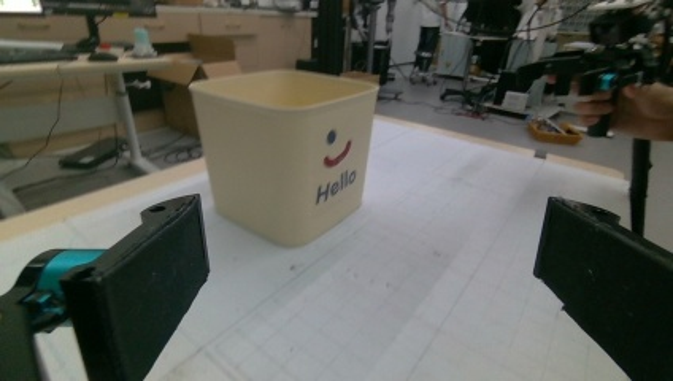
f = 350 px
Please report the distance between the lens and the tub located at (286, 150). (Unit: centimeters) around 29.6 centimetres
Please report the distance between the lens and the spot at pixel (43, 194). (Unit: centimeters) around 154.7 centimetres
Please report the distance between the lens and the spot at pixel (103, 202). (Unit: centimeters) around 42.9 centimetres
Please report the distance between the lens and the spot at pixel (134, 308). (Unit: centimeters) around 6.2 centimetres
